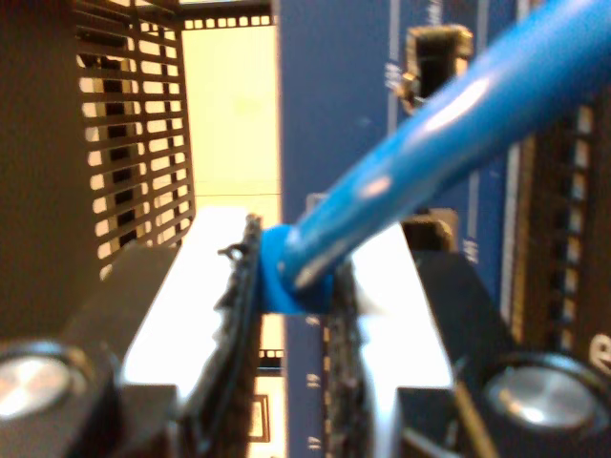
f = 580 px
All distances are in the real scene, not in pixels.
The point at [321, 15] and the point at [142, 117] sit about 0.33 metres from each other.
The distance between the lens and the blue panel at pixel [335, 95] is 0.11 metres.
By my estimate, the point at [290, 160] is 0.12 metres from the camera.
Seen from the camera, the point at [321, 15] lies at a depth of 0.11 metres.
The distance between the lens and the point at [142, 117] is 0.42 metres.
